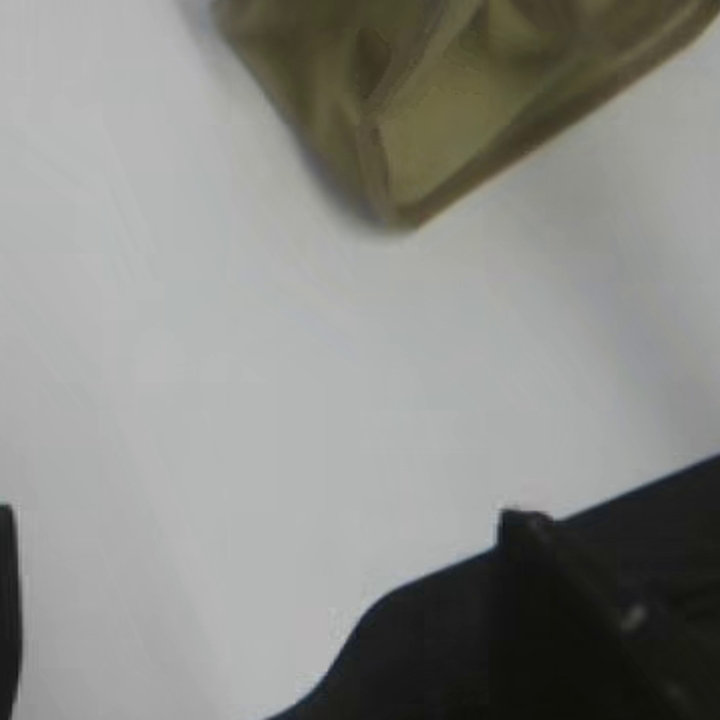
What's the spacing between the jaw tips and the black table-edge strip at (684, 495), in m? The gap is 0.368 m.
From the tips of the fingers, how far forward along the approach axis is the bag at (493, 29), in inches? 14.0 in in the pointing direction.
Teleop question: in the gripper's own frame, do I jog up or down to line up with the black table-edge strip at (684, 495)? Move down.
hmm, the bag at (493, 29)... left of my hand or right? Right, I think.
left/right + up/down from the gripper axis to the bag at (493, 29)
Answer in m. It's 0.111 m right and 0.034 m up in the gripper's frame.
